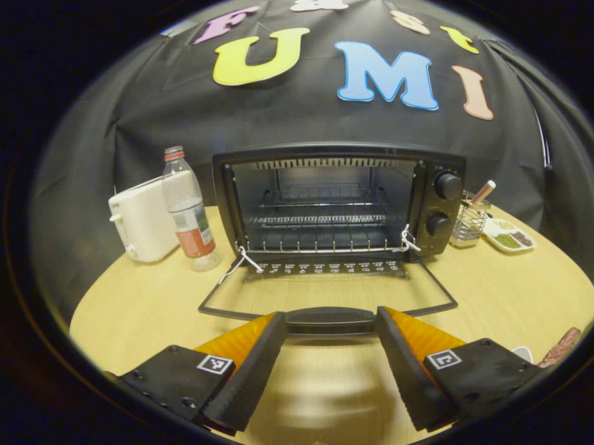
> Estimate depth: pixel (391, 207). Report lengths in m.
0.327
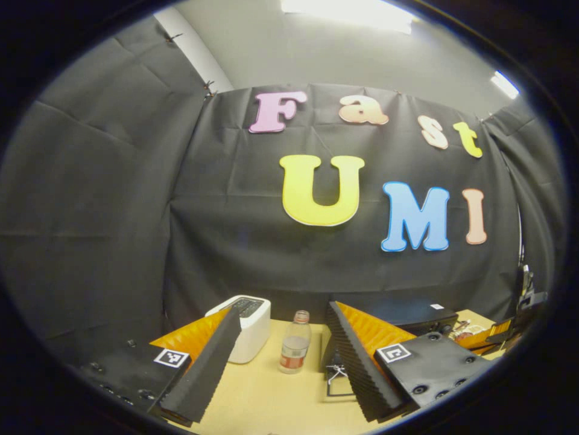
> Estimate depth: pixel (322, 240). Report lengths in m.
0.753
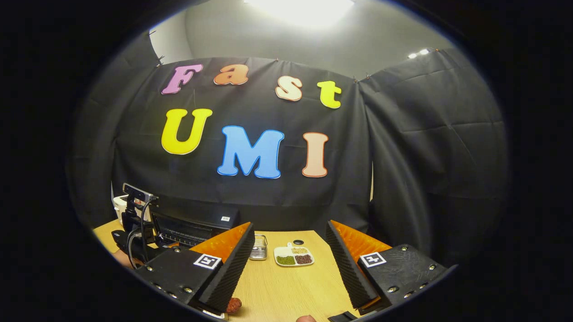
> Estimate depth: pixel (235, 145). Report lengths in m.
0.764
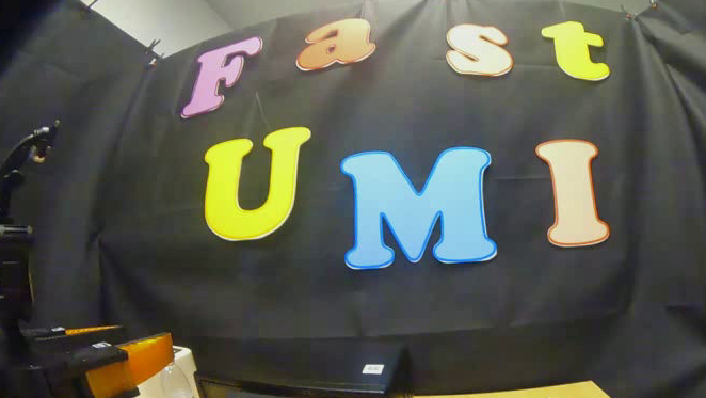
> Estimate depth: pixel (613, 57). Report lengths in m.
0.744
